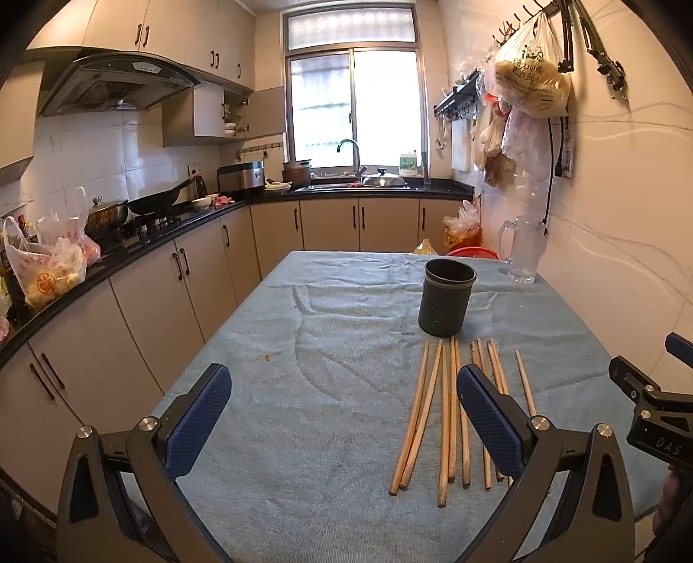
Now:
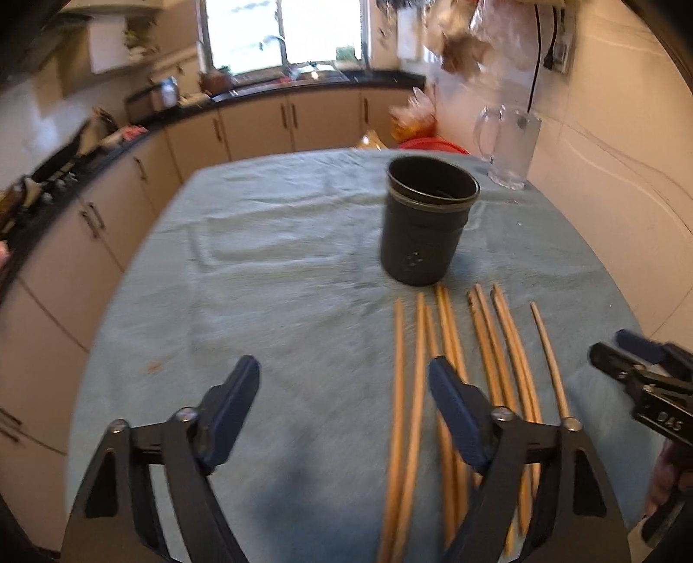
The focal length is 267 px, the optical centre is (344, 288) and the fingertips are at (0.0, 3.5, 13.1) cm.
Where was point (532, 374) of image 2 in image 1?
[508, 388]
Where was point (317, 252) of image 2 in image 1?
[380, 314]
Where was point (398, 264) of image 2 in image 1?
[428, 322]
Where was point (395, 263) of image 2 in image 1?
[426, 321]
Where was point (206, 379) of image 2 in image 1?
[305, 366]
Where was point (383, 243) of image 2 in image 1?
[420, 310]
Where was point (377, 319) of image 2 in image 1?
[412, 350]
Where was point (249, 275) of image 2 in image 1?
[336, 320]
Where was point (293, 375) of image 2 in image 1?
[361, 369]
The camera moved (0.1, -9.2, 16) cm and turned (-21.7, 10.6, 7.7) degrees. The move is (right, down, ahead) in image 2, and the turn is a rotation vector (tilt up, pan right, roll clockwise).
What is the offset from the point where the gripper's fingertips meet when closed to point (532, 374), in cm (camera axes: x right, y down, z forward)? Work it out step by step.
Match in image 1: (508, 388)
Lens distortion: large, but it mostly cancels out here
Without the rotation = (508, 388) rotated by (21.7, -10.6, -7.7) degrees = (444, 262)
Shift in y = 262 − 374 = -112 px
Pixels from centre = 262 − 288 = -26 px
Depth = (focal length × move down − pixels from centre × move ahead) / shift = (267 × (-9.2) − (-26) × 16) / (-112) = (-2456.4 − (-416)) / (-112) = -2040.4 / (-112) = 18.2 cm
Right of the camera ≈ 16.4 cm
Down from the camera ≈ 7.5 cm
Offset = (right, down, depth) − fingertips = (16.4, 7.5, 18.2) − (0.0, 3.5, 13.1) = (16.4, 4.0, 5.1) cm
Between the fingers? no
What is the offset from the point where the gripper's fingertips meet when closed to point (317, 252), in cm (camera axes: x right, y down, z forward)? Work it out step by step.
Match in image 1: (380, 314)
Lens distortion: small
Without the rotation = (380, 314) rotated by (21.7, -10.6, -7.7) degrees = (327, 209)
Shift in y = 209 − 252 = -43 px
Pixels from centre = 209 − 288 = -79 px
Depth = (focal length × move down − pixels from centre × move ahead) / shift = (267 × (-9.2) − (-79) × 16) / (-43) = (-2456.4 − (-1264)) / (-43) = -1192.4 / (-43) = 27.7 cm
Right of the camera = (x − centre x) × depth / focal length = (317 − 344) × 27.7 / 267 = -2.8 cm
Down from the camera = (y − centre y) × depth / focal length = (252 − 288) × 27.7 / 267 = -3.7 cm
Offset = (right, down, depth) − fingertips = (-2.8, -3.7, 27.7) − (0.0, 3.5, 13.1) = (-2.8, -7.2, 14.6) cm
Between the fingers? no
